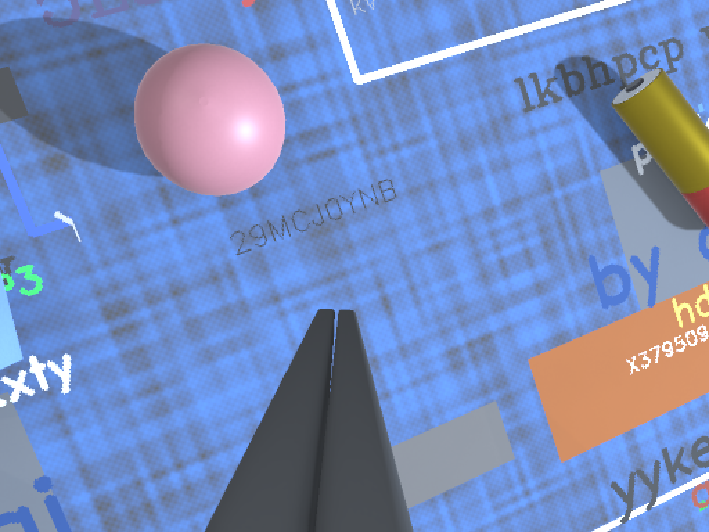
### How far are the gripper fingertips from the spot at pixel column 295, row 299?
2.8 inches

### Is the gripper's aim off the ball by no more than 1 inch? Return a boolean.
False

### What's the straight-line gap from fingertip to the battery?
5.7 inches

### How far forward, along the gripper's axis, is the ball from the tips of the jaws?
1.7 inches

